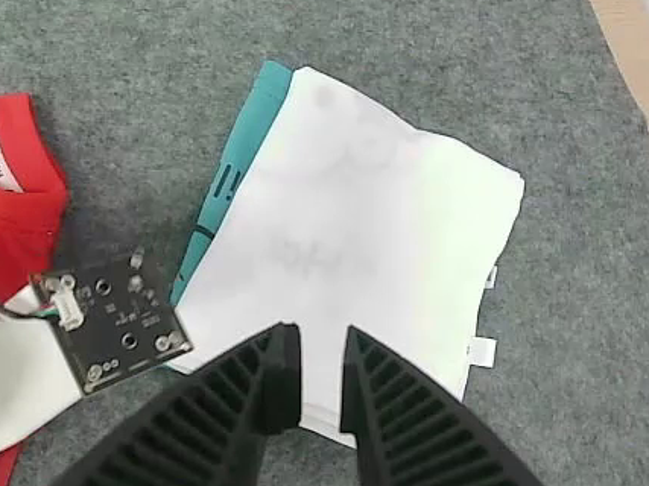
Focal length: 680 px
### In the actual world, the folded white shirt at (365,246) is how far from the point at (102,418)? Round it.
about 0.14 metres

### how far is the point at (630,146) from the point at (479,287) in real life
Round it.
about 0.19 metres

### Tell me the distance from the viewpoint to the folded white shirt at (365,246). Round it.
about 0.33 metres

